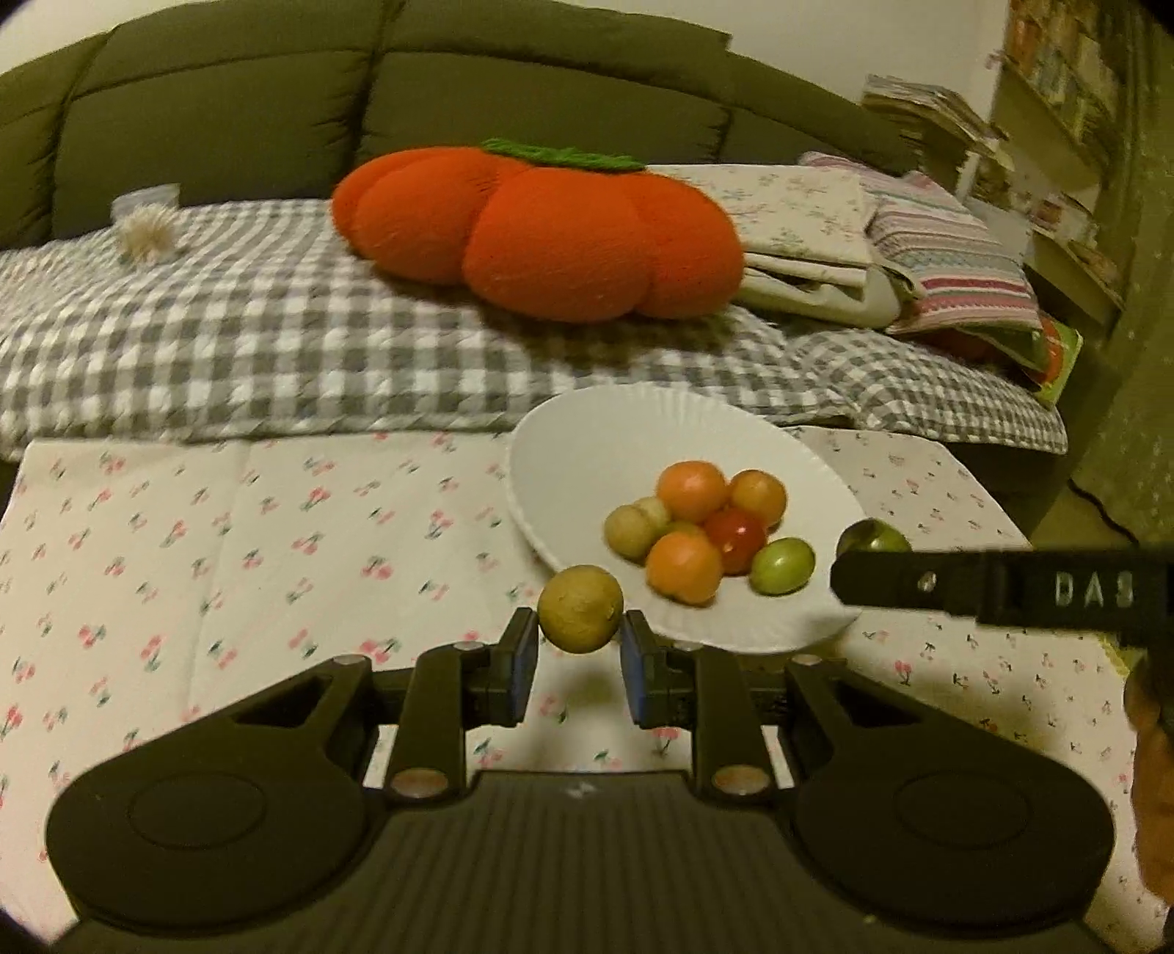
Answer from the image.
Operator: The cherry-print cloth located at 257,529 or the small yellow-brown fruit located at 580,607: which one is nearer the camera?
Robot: the small yellow-brown fruit
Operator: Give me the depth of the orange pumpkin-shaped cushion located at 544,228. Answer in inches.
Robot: around 12.6 in
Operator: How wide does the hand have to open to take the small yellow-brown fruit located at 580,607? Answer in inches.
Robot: around 0.9 in
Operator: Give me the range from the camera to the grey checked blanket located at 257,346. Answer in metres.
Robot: around 0.301 m
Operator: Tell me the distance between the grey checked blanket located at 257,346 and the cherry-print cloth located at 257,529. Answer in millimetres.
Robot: around 130 mm
